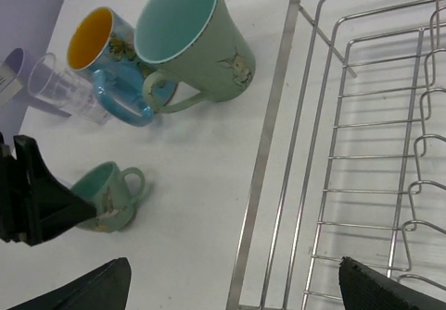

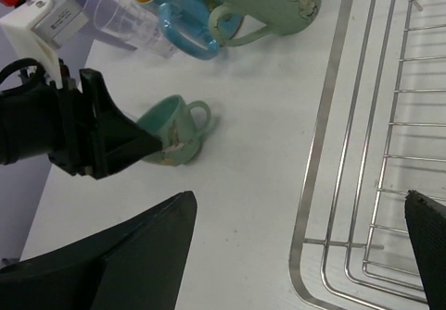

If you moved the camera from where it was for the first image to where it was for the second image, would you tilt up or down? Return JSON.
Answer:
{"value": "down"}
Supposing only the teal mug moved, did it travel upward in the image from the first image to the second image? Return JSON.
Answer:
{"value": "yes"}
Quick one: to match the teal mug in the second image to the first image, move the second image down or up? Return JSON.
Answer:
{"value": "down"}
